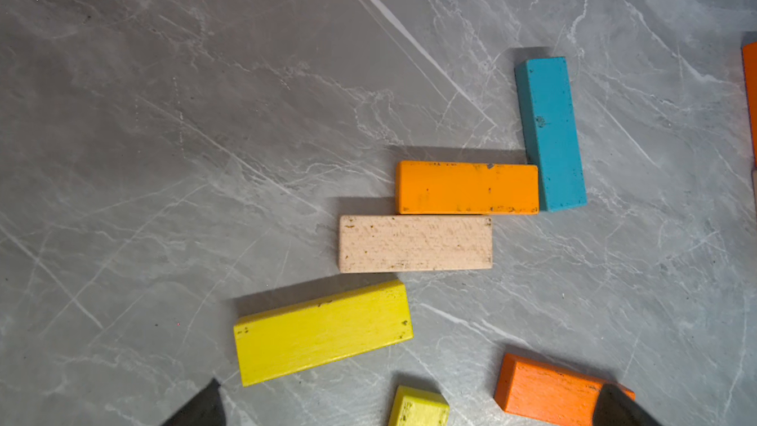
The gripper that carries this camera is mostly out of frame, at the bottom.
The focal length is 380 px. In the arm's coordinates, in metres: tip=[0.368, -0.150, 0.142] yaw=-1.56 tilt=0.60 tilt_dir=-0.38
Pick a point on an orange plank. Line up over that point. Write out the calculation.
Orange plank: at (542, 391)
Going straight down, the gripper lands at: (361, 312)
Gap right in the image: about 0.108 m
Gap up in the image: about -0.049 m
Image right, in the arm's axes = (cos(yaw), sin(yaw)) = (cos(-1.56), sin(-1.56)) = (0.011, -1.000)
Image up, in the arm's axes = (-sin(yaw), cos(yaw)) = (1.000, 0.011)
Move = gap right * image right + gap up * image up = 0.108 * (0.011, -1.000) + (-0.049) * (1.000, 0.011) = (-0.048, -0.109) m
New position = tip + move = (0.368, -0.150) + (-0.048, -0.109) = (0.320, -0.259) m
Length of the move = sqrt((-0.048)^2 + (-0.109)^2) = 0.119 m
Lined up already (within 0.02 m)? 0.119 >= 0.02, so no
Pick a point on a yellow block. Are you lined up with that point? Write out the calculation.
Yellow block: at (313, 333)
Going straight down, the gripper lands at: (361, 312)
Gap right in the image: about -0.024 m
Gap up in the image: about -0.009 m
Image right, in the arm's axes = (cos(yaw), sin(yaw)) = (cos(-1.56), sin(-1.56)) = (0.011, -1.000)
Image up, in the arm's axes = (-sin(yaw), cos(yaw)) = (1.000, 0.011)
Move = gap right * image right + gap up * image up = -0.024 * (0.011, -1.000) + (-0.009) * (1.000, 0.011) = (-0.009, 0.024) m
New position = tip + move = (0.368, -0.150) + (-0.009, 0.024) = (0.359, -0.126) m
Length of the move = sqrt((-0.009)^2 + 0.024^2) = 0.026 m
Lined up (within 0.02 m)? 0.026 >= 0.02, so no
